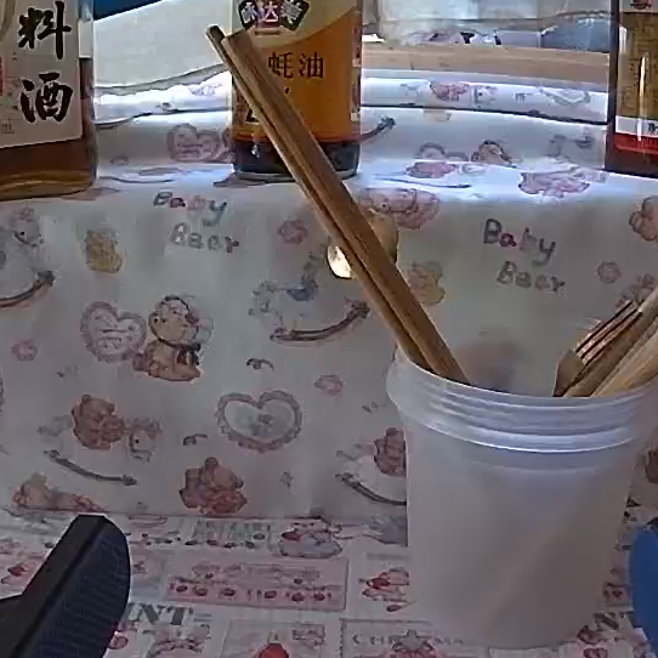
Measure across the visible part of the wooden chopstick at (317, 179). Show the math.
Actual size ≈ 11.9 cm
Opposite edges: (225, 35), (444, 377)
Apparent size = √((444 - 225)² + (377 - 35)²) = 406 px
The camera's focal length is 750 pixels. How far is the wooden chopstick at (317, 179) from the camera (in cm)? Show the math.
Distance = focal length × actual size / apparent size = 750 × 11.9 / 406 = 22.0 cm
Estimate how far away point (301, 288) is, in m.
0.295
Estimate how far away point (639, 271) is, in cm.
30.4
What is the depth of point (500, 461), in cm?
21.8
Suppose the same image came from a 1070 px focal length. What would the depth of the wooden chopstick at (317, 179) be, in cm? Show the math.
Distance = focal length × actual size / apparent size = 1070 × 11.9 / 406 = 31.4 cm
